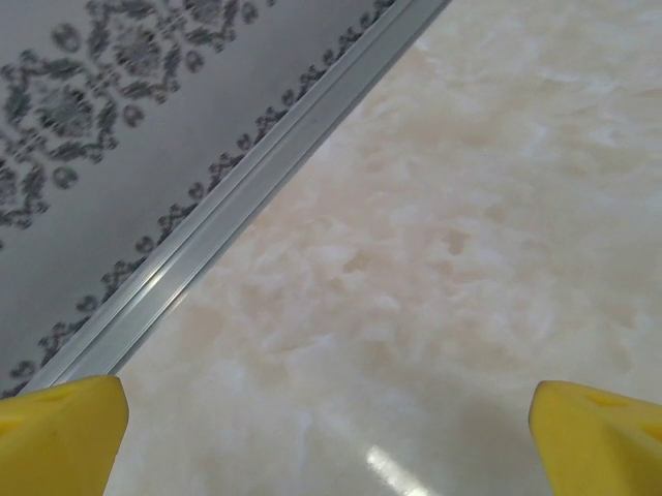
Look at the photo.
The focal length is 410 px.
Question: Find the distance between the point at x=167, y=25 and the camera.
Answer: 266 millimetres

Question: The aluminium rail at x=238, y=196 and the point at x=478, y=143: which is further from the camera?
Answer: the aluminium rail at x=238, y=196

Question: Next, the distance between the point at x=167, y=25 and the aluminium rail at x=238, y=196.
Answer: 121 millimetres

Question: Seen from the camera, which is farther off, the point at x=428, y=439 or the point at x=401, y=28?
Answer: the point at x=401, y=28

